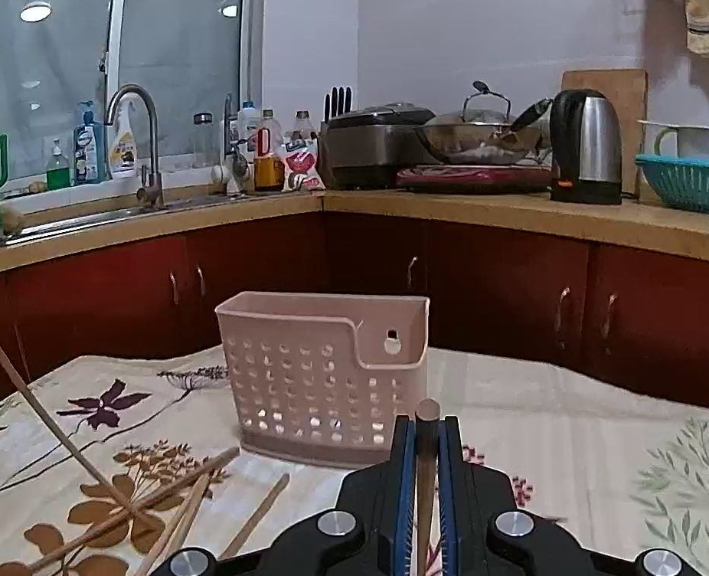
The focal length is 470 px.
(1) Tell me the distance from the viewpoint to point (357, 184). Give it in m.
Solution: 1.31
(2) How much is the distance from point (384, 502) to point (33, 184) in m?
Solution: 1.63
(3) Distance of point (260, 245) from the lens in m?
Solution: 1.13
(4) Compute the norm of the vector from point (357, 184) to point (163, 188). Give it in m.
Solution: 0.67
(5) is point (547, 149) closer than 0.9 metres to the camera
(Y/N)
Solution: N
